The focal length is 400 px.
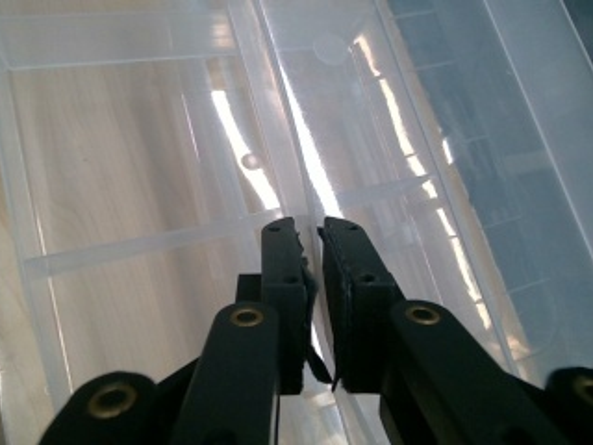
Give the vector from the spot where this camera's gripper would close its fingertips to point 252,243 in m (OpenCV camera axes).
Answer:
(-0.034, 0.009, 0.177)

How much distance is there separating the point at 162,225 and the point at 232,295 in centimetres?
6.8

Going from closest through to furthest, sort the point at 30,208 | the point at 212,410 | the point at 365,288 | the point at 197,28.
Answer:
the point at 212,410 < the point at 365,288 < the point at 30,208 < the point at 197,28

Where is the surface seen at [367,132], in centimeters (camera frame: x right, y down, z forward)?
(5.8, -7.3, 33.3)

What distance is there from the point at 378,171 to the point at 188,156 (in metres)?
0.150

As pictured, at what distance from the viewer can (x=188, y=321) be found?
0.261m

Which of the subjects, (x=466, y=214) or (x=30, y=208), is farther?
(x=466, y=214)

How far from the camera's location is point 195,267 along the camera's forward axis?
0.271m

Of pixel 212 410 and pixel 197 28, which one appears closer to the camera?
pixel 212 410

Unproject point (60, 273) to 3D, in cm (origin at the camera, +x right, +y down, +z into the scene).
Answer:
(-14.7, 3.2, 24.2)

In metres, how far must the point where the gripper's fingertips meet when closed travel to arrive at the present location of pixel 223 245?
0.178

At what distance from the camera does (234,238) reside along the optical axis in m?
0.285

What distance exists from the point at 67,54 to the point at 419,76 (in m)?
0.284

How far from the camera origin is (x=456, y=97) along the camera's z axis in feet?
1.198

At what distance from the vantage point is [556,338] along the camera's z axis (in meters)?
0.340

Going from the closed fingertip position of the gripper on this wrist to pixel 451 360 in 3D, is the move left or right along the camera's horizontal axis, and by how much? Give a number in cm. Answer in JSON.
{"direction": "right", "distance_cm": 2.0}

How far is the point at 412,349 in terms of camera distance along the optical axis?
6.4 centimetres

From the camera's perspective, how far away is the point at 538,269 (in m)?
0.351

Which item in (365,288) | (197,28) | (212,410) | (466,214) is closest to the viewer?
(212,410)

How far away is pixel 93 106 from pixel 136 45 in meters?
0.061

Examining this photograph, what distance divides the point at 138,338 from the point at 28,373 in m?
0.062

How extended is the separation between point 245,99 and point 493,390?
0.958ft

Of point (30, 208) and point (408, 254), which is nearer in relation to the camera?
point (30, 208)

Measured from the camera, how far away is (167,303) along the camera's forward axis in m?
0.259

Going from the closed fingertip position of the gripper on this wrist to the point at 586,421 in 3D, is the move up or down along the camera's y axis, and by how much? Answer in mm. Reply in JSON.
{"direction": "down", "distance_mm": 19}

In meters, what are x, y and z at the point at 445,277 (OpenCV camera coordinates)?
(0.117, 0.043, 0.324)

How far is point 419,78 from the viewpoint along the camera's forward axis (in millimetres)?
359
